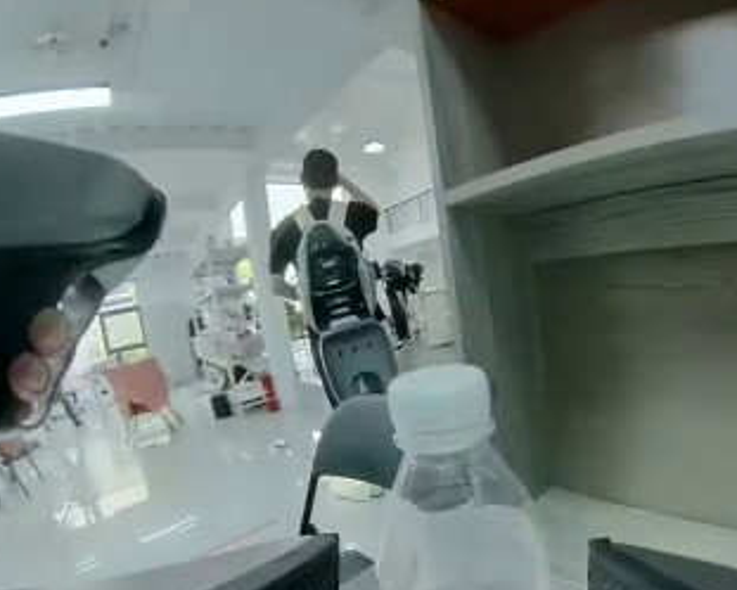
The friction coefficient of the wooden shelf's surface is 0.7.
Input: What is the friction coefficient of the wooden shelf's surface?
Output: 0.7
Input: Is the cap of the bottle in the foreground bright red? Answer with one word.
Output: No
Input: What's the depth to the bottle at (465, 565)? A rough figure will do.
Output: 3 in
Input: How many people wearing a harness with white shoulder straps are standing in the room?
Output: Just one
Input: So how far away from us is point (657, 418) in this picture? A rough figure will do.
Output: 10 in
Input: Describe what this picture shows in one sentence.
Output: A clear plastic bottle with a white cap stands in front of a gripper beside a wooden shelf unit, while a person with a device on their back stands in a bright room with a glossy floor.
